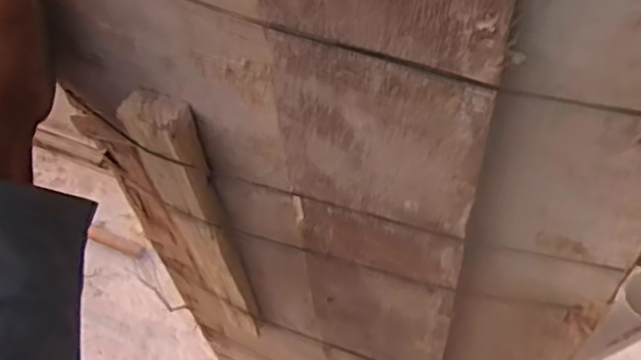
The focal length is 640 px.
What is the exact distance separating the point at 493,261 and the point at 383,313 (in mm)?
109

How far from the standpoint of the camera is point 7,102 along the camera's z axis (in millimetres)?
320

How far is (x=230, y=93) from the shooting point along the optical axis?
335mm

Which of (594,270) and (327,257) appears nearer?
(594,270)

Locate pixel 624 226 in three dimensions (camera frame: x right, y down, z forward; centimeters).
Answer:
(13.7, 2.1, 28.8)

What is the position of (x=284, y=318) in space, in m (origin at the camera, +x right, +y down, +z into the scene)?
(-0.031, 0.119, 0.552)

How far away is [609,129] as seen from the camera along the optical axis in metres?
0.250

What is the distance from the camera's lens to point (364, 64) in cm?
25.5

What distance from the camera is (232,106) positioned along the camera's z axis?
0.344m

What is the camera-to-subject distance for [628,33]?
0.700ft

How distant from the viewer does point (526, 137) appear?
269mm

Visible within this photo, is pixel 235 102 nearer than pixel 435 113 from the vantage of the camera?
No

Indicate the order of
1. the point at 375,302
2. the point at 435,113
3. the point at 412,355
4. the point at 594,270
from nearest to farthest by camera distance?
the point at 435,113
the point at 594,270
the point at 375,302
the point at 412,355

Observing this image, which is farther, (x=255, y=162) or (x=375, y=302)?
(x=375, y=302)

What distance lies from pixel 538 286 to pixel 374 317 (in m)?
0.128

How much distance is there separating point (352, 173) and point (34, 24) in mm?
173

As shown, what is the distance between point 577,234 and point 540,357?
153mm

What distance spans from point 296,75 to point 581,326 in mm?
225

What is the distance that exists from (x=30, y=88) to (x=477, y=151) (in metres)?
0.229

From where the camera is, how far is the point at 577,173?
276 mm

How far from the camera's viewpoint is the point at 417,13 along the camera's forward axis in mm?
225

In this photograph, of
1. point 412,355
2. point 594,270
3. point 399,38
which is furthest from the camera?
point 412,355

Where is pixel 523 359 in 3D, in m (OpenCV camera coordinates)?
(0.141, 0.125, 0.443)
